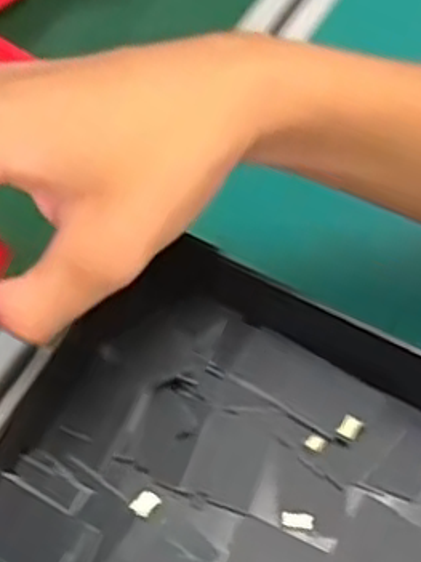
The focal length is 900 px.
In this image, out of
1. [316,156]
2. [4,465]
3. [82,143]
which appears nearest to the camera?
[82,143]

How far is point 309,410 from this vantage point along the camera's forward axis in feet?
1.331

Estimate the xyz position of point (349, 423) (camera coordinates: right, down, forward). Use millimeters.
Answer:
(59, 61, 402)

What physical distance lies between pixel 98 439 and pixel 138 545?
4.8 centimetres

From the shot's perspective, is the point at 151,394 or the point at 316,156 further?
the point at 151,394

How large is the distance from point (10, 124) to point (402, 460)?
23.5cm

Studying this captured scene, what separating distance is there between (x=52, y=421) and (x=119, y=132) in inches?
6.44

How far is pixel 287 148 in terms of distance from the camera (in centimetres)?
31.4

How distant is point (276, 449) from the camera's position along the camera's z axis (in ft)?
1.311

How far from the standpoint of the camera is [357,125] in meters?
0.314

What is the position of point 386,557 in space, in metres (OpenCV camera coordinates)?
(0.071, 0.113, 0.383)

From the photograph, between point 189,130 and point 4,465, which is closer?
point 189,130

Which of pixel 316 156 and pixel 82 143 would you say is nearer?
pixel 82 143

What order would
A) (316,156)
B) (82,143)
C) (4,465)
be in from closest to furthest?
(82,143) < (316,156) < (4,465)

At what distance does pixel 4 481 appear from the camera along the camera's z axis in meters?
0.369

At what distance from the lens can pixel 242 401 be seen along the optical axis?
1.332 feet

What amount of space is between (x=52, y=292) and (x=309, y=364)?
6.56 inches

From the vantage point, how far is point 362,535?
387mm

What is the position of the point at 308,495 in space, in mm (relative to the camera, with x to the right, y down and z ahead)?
(41, 91, 393)

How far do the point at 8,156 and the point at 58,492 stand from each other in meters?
0.167

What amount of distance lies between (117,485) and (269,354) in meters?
0.091

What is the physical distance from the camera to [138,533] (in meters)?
0.373
